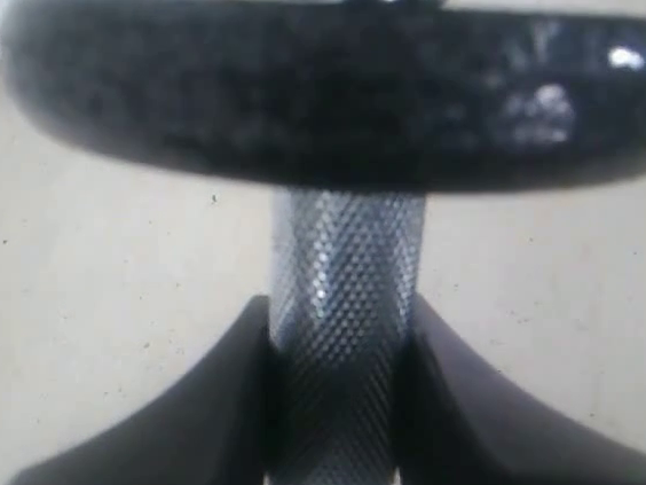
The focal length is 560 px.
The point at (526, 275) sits 23.1 centimetres from the camera.
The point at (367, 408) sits 9.9 centimetres from the camera.
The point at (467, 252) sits 23.9 centimetres from the camera.
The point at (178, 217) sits 28.4 centimetres from the camera.
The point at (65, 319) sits 28.0 centimetres from the camera.
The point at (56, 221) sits 30.2 centimetres from the camera.
